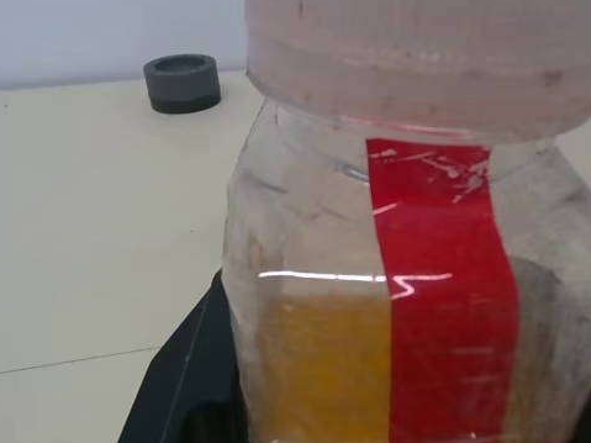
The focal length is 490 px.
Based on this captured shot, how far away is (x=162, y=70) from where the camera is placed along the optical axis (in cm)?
45.6

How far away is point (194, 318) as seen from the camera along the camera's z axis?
0.248ft

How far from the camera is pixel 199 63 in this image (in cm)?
46.1

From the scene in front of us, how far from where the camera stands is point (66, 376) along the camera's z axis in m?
0.21

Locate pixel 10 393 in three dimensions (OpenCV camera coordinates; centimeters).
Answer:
(-11.4, 6.9, 20.2)

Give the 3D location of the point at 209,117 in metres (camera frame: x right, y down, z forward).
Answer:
(-0.074, -0.090, 0.427)

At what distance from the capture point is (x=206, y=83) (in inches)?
17.23

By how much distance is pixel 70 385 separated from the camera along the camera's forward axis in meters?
0.20

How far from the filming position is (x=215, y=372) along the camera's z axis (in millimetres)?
66

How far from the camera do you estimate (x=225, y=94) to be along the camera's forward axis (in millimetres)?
476

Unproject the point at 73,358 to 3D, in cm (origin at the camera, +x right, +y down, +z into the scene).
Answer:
(-9.4, 5.9, 21.4)

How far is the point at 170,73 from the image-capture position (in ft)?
1.42
